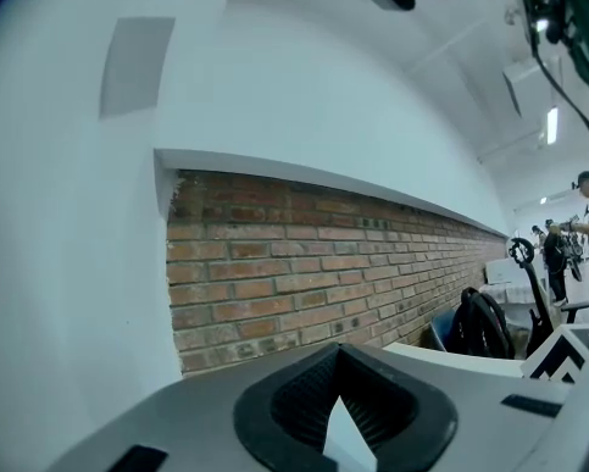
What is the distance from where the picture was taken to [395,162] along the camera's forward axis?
2.482 feet

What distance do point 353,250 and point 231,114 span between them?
2.057 ft

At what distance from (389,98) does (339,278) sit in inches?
47.56

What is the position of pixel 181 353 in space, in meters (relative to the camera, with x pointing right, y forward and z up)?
(-0.317, 0.413, -0.296)

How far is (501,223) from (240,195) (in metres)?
4.012

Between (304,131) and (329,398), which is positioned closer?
(329,398)

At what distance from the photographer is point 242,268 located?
1.776 ft

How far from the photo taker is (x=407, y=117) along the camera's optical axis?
1.005 meters

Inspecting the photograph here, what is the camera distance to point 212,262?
0.518m

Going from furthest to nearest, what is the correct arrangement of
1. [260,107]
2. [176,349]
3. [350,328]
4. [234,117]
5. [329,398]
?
[350,328] > [260,107] > [234,117] > [176,349] > [329,398]

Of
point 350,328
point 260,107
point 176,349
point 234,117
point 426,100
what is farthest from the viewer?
point 426,100

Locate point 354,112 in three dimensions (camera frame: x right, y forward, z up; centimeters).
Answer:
(24.2, 72.9, 56.3)

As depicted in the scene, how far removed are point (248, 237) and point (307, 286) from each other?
0.247 metres

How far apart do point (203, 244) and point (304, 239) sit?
320 mm

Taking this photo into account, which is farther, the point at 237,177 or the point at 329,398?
the point at 237,177

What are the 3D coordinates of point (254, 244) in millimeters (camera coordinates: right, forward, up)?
(-125, 576, -25)

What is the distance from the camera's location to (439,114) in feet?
5.046

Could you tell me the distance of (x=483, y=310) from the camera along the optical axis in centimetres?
47.2

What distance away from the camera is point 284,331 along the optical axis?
524 mm

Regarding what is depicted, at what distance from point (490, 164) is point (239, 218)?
14.855ft

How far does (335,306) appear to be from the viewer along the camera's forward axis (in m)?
0.610

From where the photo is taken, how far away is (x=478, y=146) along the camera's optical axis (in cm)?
215.8

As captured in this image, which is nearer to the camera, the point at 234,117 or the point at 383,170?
the point at 234,117
